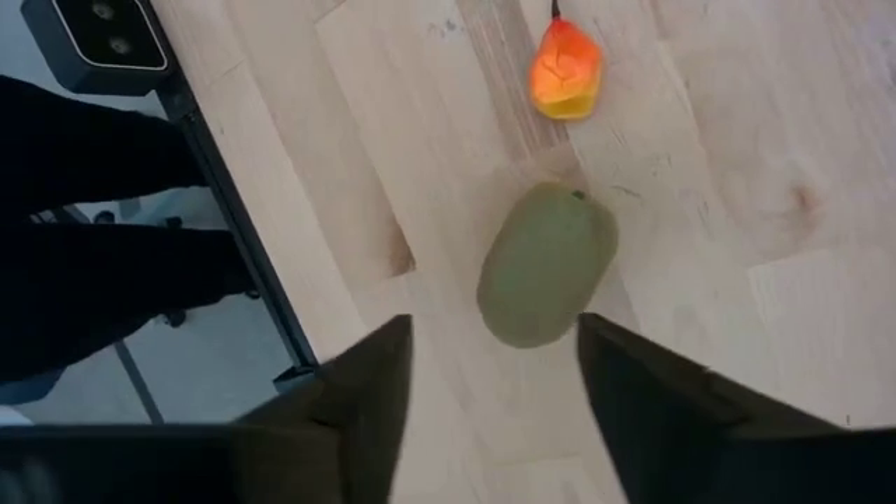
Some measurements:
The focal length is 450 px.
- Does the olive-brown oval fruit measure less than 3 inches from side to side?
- yes
